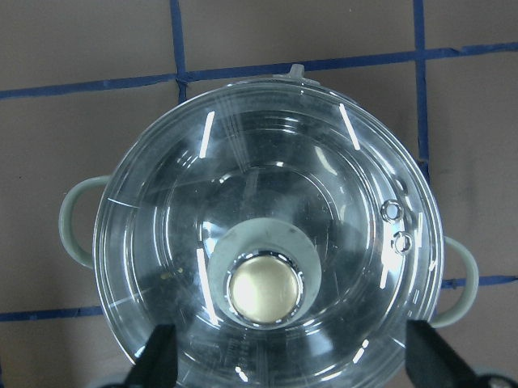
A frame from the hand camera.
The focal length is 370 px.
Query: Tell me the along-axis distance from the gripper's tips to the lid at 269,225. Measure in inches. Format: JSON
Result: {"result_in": 2.8}
